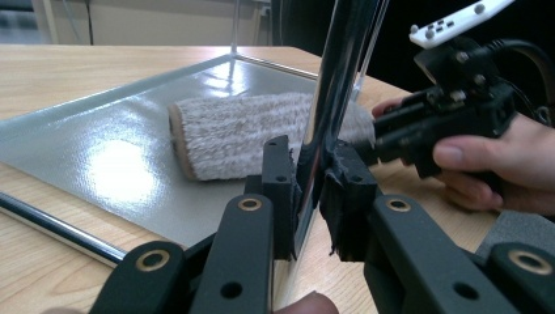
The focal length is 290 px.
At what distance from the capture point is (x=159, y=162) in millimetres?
244

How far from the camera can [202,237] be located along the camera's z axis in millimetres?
186

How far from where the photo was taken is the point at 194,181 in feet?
0.758

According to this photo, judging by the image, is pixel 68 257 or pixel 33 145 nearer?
pixel 68 257

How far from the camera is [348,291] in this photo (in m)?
0.170

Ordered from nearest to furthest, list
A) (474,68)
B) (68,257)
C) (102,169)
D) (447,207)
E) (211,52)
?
(68,257), (474,68), (102,169), (447,207), (211,52)

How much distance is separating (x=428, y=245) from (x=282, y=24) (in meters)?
1.623

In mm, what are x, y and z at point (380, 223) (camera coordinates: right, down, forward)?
(25, 16, 69)

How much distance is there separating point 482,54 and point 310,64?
1.637ft

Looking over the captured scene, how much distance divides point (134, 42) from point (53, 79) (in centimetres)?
134.5

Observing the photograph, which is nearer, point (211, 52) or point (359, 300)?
point (359, 300)

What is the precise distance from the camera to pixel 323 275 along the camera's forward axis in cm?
17.6

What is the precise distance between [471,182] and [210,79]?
37.1 cm

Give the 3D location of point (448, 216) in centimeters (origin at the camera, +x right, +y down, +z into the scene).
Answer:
(15.1, 5.3, 25.0)

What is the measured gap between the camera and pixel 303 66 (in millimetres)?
622

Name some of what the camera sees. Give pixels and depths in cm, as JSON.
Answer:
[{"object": "rack post", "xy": [340, 85], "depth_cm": 8.1}]

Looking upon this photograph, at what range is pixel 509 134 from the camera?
201 mm

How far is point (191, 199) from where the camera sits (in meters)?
0.213
